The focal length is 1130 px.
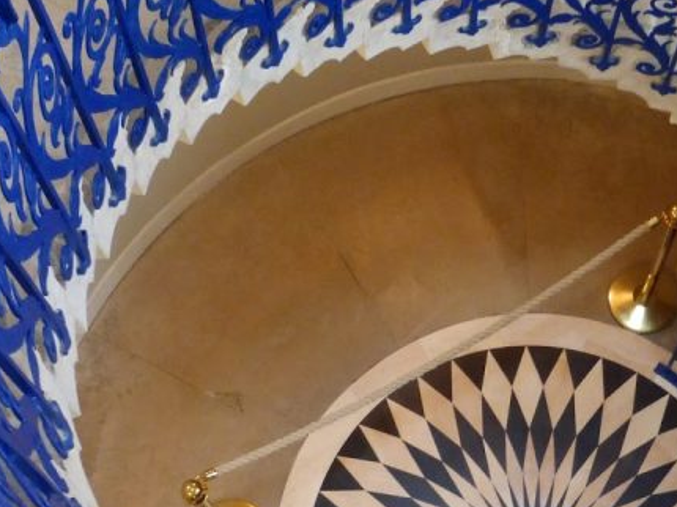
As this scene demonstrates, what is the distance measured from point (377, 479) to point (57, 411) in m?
3.19

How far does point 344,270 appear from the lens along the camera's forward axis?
21.4 ft

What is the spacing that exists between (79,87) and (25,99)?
30 centimetres

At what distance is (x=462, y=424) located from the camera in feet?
21.2

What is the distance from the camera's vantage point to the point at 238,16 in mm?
3820

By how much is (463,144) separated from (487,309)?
1069 millimetres

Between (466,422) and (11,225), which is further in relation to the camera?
(466,422)

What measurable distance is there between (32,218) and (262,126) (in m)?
3.45

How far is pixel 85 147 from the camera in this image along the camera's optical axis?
11.2 feet

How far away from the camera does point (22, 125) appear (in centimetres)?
303

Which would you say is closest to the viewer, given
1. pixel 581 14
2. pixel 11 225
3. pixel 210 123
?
pixel 11 225

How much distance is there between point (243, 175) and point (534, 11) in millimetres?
2585

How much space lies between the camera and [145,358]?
625cm

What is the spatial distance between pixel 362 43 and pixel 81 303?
1.47 meters

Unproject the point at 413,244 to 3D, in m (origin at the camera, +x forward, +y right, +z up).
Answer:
(6.60, 0.44, 0.05)

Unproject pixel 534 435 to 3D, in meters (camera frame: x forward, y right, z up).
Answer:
(6.45, 1.14, -1.05)

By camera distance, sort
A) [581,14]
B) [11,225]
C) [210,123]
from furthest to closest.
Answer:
1. [210,123]
2. [581,14]
3. [11,225]

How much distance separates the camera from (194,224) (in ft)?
21.5

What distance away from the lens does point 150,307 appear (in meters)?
6.37

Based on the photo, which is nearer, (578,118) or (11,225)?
(11,225)

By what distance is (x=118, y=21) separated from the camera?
3311 millimetres

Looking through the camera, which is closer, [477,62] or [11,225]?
[11,225]

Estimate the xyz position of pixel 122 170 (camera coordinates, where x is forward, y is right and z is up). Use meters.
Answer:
(3.73, -0.70, 0.27)
